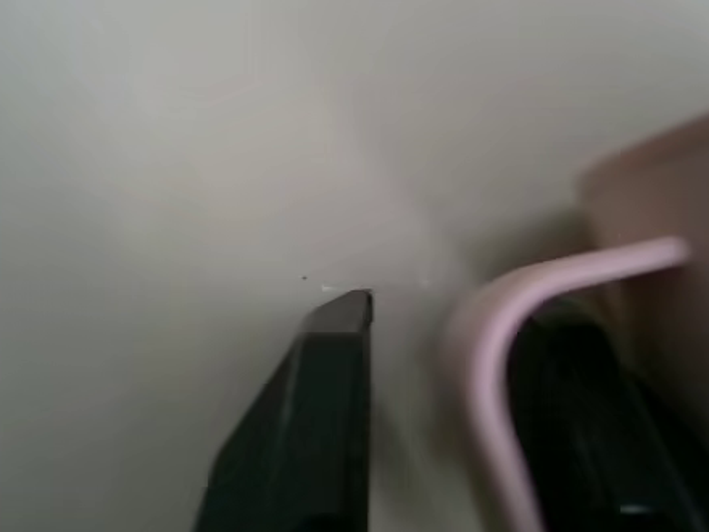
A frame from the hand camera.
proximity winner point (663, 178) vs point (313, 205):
point (663, 178)
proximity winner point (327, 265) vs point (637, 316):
point (637, 316)
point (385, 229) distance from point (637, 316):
4.7 centimetres
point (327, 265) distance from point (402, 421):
2.8 centimetres
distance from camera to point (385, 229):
10.8 centimetres
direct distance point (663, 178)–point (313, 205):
5.7 centimetres
